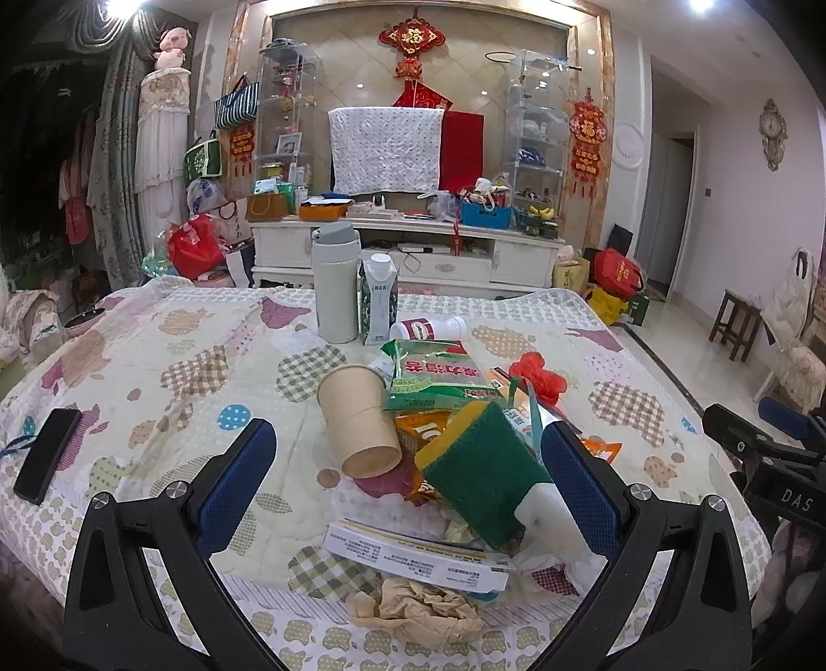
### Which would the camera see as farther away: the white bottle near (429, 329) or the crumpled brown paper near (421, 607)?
white bottle

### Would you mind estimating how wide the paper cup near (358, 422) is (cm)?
5.6

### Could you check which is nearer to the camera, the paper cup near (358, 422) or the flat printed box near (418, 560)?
flat printed box

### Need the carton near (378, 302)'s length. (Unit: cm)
13.1

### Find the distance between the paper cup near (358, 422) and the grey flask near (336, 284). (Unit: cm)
23.2

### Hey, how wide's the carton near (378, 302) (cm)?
5.1

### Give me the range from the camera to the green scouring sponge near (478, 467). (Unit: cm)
18.9

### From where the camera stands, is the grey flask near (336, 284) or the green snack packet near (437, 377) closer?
green snack packet

